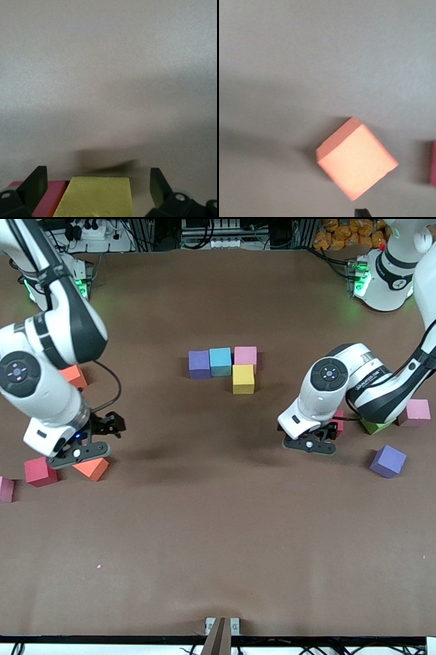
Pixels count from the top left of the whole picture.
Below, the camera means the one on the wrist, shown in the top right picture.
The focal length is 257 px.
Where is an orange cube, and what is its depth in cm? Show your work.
Location: (356, 159)
Edges: (331, 178), (376, 139)
Size in the image = sqrt((376 - 331)^2 + (178 - 139)^2) = 60 px
Physical size ≈ 6.3 cm
Distance from the camera = focal length * physical size / size in the image = 257 * 6.3 / 60 = 27.0 cm
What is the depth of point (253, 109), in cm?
32.6
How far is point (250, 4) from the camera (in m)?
0.307
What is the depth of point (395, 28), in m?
0.302
